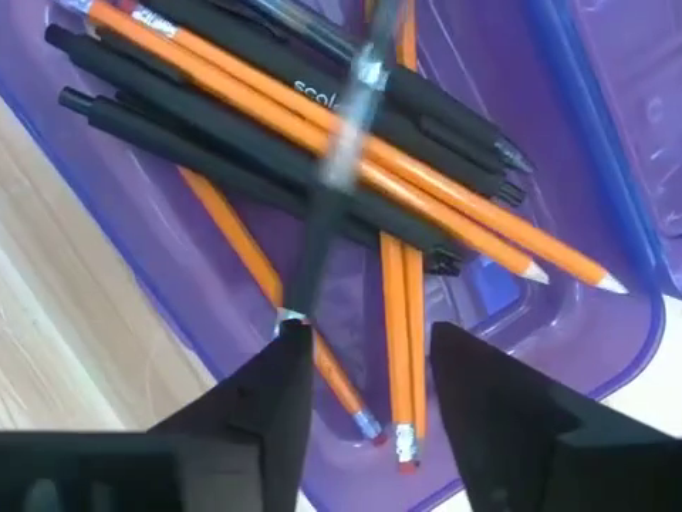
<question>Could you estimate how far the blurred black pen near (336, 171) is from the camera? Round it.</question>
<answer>~6in.</answer>
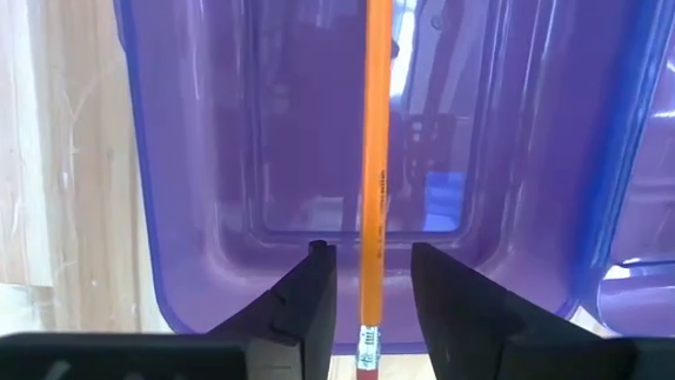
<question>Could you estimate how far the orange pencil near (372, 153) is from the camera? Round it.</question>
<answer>~4in.</answer>
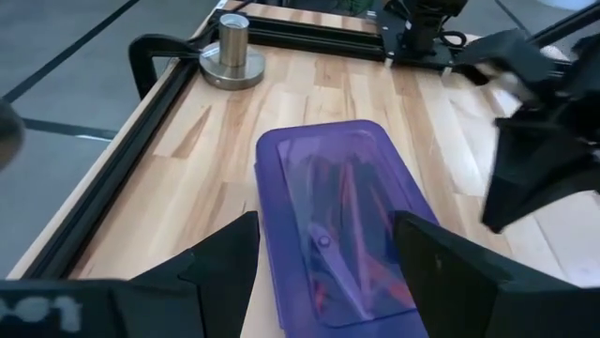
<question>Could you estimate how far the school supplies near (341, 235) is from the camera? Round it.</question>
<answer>~9in.</answer>
